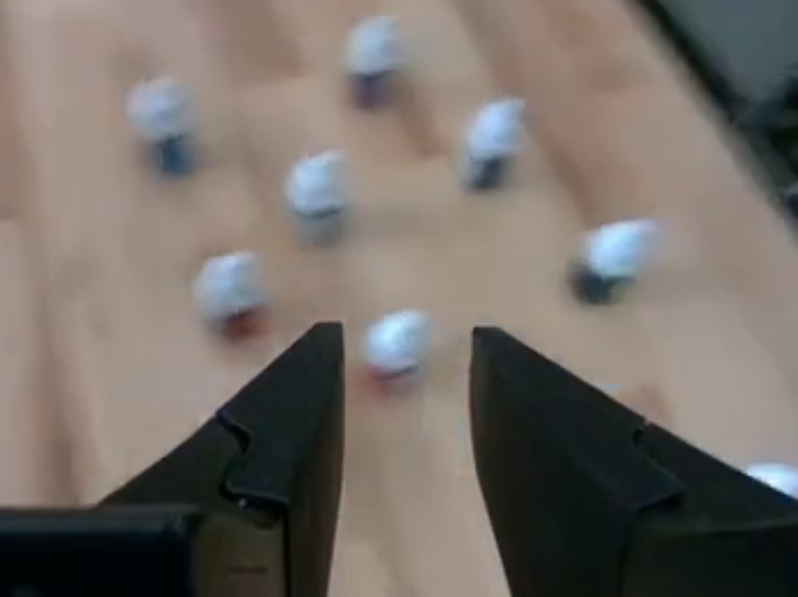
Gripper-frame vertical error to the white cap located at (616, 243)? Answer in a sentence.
In the tool frame, the vertical correction needed to align with the white cap located at (616, 243) is 4.0 cm down.

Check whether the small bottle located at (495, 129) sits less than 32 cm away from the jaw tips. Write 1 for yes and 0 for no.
1

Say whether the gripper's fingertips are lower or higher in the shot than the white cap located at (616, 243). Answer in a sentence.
In the shot, the gripper's fingertips appear lower than the white cap located at (616, 243).

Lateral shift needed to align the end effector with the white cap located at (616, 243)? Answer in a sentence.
The arm's lateral step to align the jaws with the white cap located at (616, 243) is 8.6 cm to the right.

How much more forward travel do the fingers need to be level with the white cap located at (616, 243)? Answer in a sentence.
Projected onto the approach axis, the distance from the fingertips to the white cap located at (616, 243) comes to 15.8 cm.

